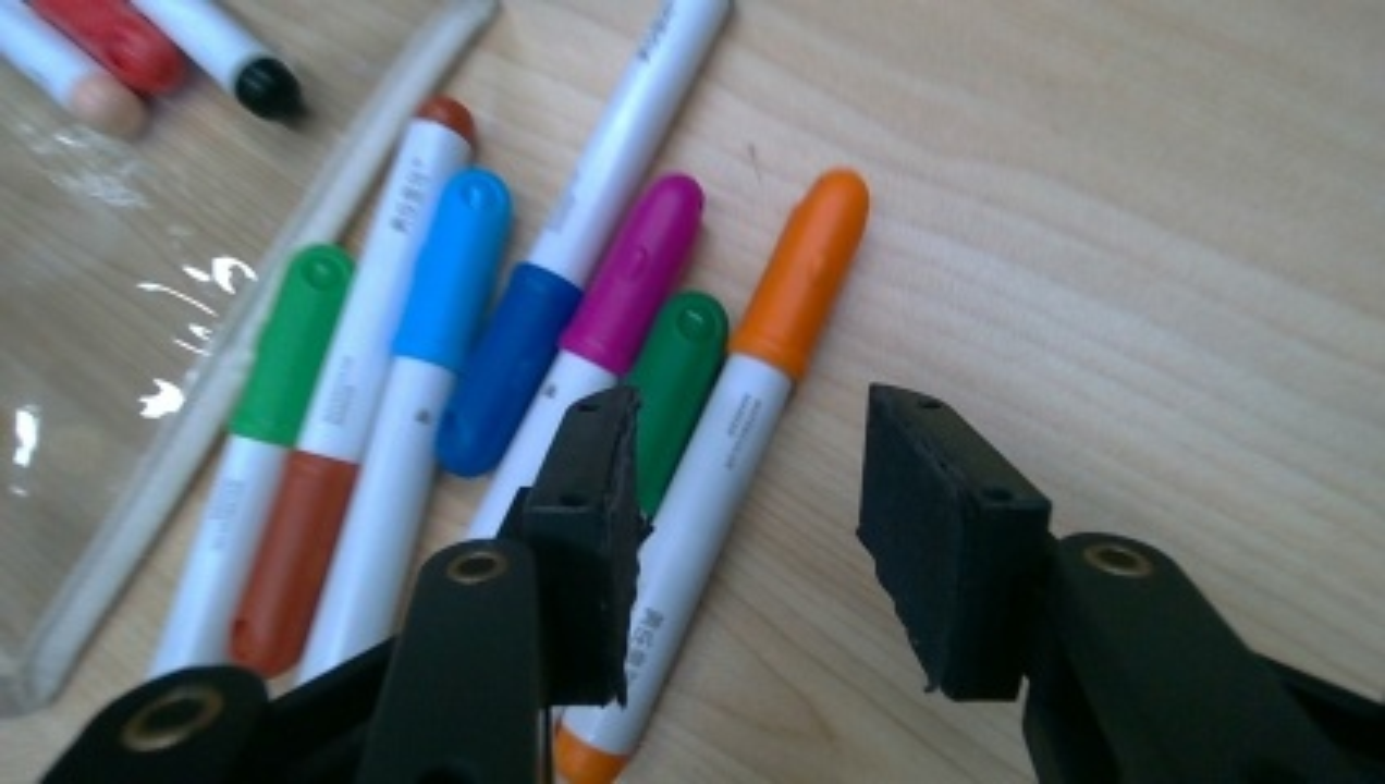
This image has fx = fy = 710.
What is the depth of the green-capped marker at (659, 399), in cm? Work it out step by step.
True size ≈ 1.6 cm
Edges: (628, 385), (697, 416)
Size in the image = √((697 - 628)² + (416 - 385)²) = 76 px
Depth = focal length × true size / size in the image = 710 × 1.6 / 76 = 14.9 cm
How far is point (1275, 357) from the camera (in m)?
0.146
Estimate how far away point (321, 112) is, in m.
0.185
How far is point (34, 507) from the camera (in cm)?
17.2
